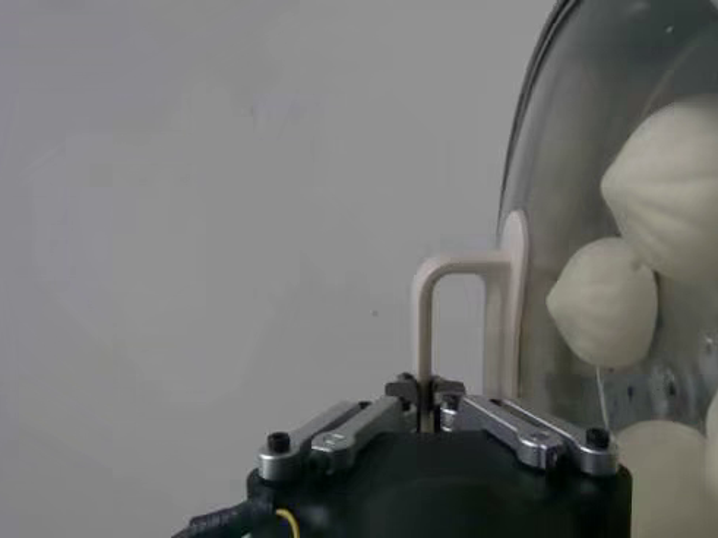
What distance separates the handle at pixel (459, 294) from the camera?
54.9 cm
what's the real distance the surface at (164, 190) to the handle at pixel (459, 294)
35.5 cm
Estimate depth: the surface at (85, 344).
59.2 cm
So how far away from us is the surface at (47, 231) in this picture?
57.4 cm
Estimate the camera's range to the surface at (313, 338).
57.2 cm
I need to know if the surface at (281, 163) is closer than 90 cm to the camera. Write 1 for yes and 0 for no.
1
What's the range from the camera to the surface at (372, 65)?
52.3 cm
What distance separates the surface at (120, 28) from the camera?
53.5 cm
